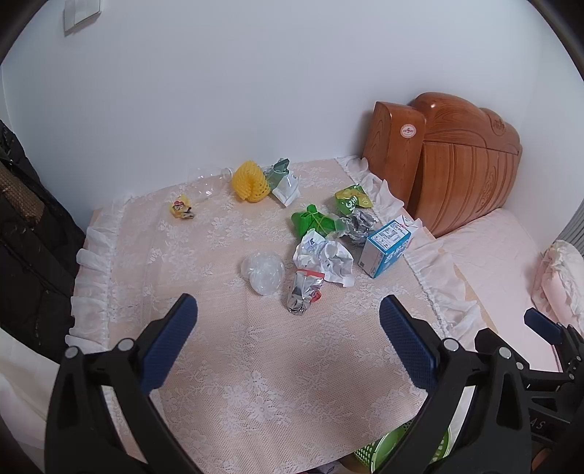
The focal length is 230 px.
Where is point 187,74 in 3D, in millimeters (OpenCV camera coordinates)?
(-191, -312, 311)

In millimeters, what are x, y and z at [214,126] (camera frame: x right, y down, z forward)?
(-154, -238, 419)

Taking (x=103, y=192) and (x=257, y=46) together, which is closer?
(x=257, y=46)

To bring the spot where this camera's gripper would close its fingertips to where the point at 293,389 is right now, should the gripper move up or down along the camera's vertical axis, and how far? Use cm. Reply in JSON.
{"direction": "down", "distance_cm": 15.3}

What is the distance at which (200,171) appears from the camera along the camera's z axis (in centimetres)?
48.4

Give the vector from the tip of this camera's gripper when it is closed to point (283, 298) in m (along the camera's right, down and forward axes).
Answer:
(-0.006, 0.053, 0.190)

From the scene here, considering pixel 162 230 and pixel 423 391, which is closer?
pixel 423 391

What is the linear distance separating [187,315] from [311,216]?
0.309 metres

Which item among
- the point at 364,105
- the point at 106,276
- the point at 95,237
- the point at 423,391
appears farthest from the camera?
the point at 364,105

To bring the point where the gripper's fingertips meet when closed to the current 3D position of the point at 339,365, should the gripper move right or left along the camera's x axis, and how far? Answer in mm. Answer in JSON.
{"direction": "right", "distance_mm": 68}

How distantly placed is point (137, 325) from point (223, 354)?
0.147 metres

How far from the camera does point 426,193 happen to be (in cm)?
56.3

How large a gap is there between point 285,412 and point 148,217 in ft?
1.428

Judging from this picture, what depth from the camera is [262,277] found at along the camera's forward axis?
1.093 feet

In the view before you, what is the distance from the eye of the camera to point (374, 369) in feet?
0.811

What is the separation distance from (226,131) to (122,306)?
15.83 inches

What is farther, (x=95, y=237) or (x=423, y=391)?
(x=95, y=237)

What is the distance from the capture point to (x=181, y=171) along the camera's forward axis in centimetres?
46.5

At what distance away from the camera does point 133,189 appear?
44.1 cm

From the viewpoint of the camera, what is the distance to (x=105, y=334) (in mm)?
245

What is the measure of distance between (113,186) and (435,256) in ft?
2.357

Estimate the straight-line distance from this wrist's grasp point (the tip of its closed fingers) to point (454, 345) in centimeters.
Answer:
9.5

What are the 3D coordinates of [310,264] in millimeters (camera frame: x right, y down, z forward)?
(35, 40, 334)

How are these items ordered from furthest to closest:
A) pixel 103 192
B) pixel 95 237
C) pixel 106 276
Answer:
pixel 103 192 → pixel 95 237 → pixel 106 276

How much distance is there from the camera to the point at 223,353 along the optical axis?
0.261 metres

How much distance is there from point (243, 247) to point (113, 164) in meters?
0.368

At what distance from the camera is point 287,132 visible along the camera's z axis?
1.610ft
